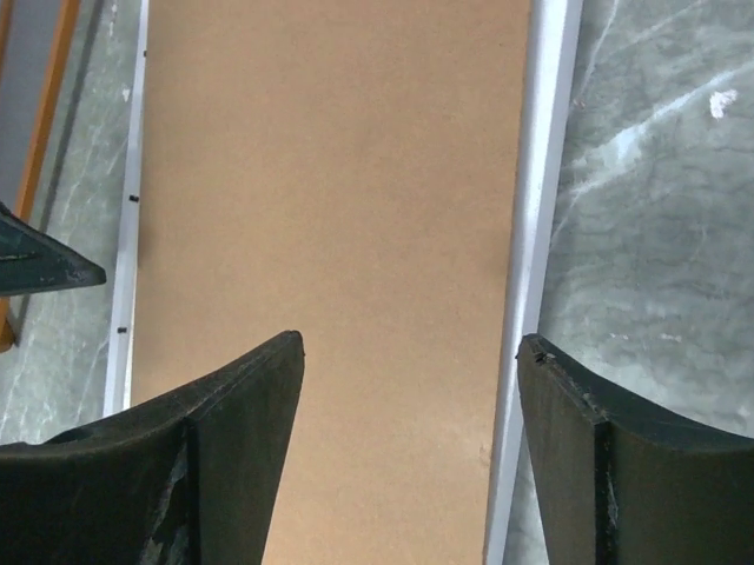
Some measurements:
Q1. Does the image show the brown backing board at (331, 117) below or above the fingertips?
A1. above

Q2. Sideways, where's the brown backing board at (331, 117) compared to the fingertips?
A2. left: 4.5cm

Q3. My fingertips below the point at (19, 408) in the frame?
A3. no

